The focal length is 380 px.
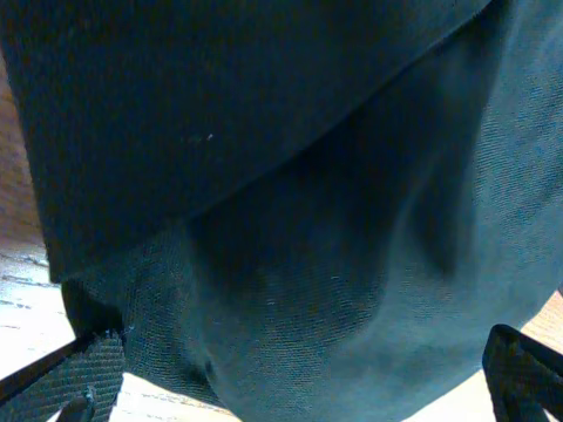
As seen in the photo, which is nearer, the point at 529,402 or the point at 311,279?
the point at 529,402

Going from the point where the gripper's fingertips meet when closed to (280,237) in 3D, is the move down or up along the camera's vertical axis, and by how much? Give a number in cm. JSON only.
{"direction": "up", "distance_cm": 2.6}

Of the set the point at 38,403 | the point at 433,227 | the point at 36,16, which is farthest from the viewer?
the point at 433,227

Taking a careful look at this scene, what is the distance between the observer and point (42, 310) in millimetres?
115

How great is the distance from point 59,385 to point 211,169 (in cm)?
6.0

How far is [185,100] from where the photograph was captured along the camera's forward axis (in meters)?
0.101

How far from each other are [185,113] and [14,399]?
71 mm

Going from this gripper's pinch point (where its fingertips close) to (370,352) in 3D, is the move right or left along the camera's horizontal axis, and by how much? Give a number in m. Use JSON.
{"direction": "right", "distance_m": 0.029}

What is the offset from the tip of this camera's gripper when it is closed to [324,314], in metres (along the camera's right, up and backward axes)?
(0.011, 0.001, -0.027)

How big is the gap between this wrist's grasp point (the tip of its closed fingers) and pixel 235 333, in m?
0.029

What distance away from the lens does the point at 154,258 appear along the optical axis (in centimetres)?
11.1

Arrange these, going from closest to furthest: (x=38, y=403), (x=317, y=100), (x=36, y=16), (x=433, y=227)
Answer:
1. (x=38, y=403)
2. (x=36, y=16)
3. (x=317, y=100)
4. (x=433, y=227)

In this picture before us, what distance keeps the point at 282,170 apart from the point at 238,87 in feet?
0.089

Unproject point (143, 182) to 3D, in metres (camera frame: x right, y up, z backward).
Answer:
(-0.036, 0.008, -0.102)

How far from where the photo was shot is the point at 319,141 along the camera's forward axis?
0.119m

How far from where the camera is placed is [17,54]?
0.089 m

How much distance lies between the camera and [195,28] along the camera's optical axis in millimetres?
98

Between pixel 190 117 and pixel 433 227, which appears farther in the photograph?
pixel 433 227

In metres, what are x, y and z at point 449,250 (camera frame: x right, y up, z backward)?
(0.062, -0.014, -0.137)

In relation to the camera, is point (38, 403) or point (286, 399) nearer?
point (38, 403)

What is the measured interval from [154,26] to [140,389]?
0.394 feet

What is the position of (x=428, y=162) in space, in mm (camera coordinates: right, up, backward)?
(51, 17, -131)

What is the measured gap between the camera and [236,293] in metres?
0.116

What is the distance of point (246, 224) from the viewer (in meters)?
0.114

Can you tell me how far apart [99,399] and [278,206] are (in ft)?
0.218

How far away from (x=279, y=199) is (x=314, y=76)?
0.038 m

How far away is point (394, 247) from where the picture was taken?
12.8 cm
